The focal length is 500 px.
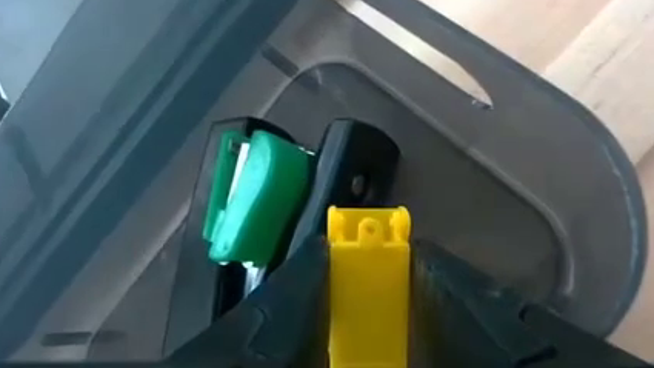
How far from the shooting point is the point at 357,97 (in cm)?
18.3

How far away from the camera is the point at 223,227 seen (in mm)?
138

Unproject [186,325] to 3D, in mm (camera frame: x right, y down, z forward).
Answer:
(-41, 41, 147)

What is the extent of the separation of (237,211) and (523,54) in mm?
105

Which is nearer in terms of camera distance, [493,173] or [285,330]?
[285,330]

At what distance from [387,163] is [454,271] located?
7.3 centimetres

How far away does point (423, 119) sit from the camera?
17.1 centimetres

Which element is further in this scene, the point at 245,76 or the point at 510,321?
the point at 245,76

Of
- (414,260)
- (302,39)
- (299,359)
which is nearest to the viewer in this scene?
(299,359)

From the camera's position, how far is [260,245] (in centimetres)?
13.9

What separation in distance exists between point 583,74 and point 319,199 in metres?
0.09

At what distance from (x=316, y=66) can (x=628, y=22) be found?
106mm

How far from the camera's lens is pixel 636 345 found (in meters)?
0.14

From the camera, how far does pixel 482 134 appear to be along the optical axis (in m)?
0.16

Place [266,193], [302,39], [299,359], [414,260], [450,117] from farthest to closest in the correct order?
[302,39] > [450,117] > [266,193] > [414,260] > [299,359]

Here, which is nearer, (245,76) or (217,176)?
(217,176)

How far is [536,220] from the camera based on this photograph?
0.15 metres

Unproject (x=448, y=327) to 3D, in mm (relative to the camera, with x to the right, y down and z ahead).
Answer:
(20, 23, 82)

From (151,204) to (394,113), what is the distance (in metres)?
0.11

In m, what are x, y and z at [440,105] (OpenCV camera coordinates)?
(0.038, -0.026, 0.167)

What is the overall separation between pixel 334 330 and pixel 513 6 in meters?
0.13

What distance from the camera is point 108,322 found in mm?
217

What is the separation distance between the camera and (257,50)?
19.9 cm
